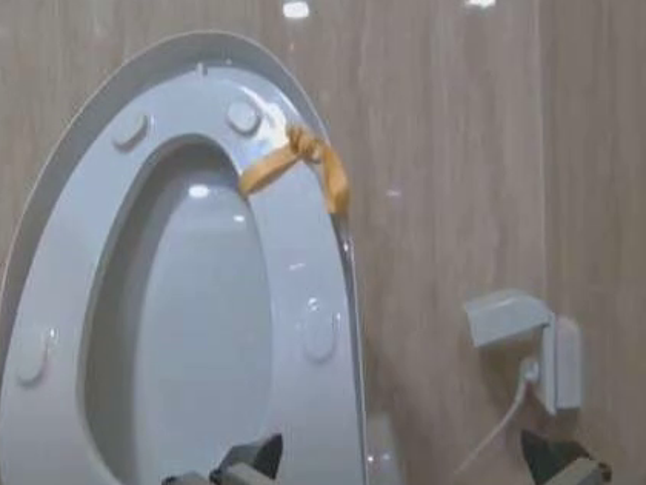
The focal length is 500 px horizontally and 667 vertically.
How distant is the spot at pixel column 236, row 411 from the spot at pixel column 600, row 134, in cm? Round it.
Somewhere around 47 cm.
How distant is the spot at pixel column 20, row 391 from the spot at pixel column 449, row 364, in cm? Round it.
Somewhere around 55 cm.
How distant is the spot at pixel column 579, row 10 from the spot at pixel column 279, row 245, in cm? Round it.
Somewhere around 44 cm.
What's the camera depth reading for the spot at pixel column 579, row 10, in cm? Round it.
Looks like 61 cm.
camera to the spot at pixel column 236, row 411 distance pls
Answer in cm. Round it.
Its depth is about 53 cm.
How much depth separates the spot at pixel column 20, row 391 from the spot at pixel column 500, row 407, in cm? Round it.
It's 24 cm farther away.
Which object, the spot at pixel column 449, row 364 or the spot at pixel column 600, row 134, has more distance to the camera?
The spot at pixel column 449, row 364.
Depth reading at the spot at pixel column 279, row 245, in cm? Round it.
50 cm from the camera.
